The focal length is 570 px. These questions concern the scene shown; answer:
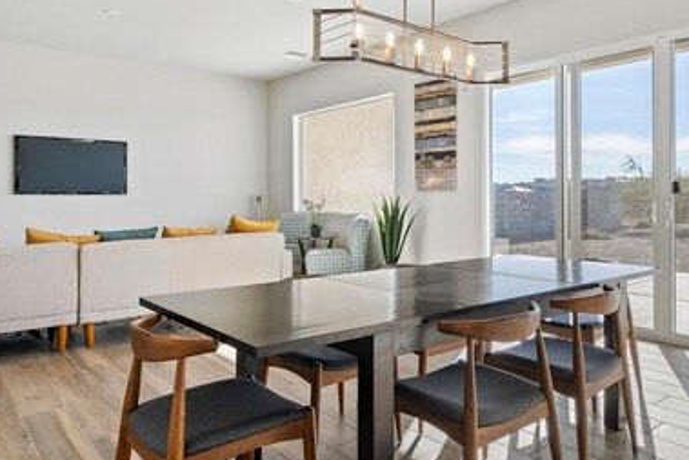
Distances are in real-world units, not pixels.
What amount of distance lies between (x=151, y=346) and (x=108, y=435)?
1.40m

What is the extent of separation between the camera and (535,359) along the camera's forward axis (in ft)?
7.43

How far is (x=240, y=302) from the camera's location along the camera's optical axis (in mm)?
2133

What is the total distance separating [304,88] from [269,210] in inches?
78.0

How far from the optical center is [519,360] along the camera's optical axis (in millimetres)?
2286

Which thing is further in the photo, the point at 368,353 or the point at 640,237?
the point at 640,237

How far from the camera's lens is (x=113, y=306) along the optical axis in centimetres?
452

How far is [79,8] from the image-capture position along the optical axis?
5.53 meters

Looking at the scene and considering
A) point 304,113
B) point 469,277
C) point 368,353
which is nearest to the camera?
point 368,353

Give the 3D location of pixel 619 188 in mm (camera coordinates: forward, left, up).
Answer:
(4124, -2101, 319)

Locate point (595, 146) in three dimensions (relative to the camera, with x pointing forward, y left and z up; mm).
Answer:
(4276, -1991, 663)

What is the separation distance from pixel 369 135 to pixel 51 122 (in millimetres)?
3770

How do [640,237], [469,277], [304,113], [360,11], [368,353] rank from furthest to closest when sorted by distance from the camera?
[304,113] > [640,237] > [469,277] > [360,11] > [368,353]

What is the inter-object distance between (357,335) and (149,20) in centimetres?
524

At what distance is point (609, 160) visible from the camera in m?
4.18

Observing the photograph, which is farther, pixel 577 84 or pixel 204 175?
pixel 204 175

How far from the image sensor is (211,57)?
289 inches

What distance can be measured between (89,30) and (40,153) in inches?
67.6

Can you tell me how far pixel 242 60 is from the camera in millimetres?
7474

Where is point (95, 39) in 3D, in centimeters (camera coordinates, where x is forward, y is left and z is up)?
(661, 273, 214)

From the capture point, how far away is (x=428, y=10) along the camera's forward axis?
17.4 feet

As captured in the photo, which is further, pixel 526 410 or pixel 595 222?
pixel 595 222

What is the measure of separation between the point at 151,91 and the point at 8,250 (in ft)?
13.9
